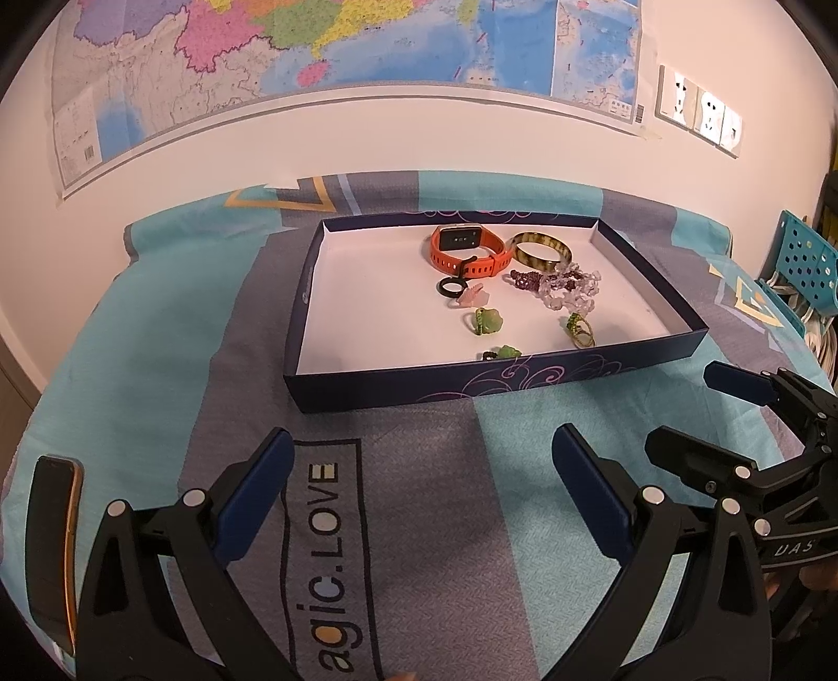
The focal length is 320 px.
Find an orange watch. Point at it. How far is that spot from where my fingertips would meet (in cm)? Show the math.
Where the fingertips would meet: at (420, 421), depth ≈ 13.1 cm
Orange watch: at (449, 237), depth ≈ 27.8 cm
Ahead = object depth − fingertip depth = 27.8 − 13.1 = 14.7 cm
Right of the fingertips ≈ 2.6 cm
Down from the fingertips ≈ -12.4 cm
Distance = √(ahead² + right² + down²) = √(14.7² + 2.6² + (-12.4)²) = 19.4 cm
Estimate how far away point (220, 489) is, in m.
0.066
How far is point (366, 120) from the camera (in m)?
0.301
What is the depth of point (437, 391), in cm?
16.6
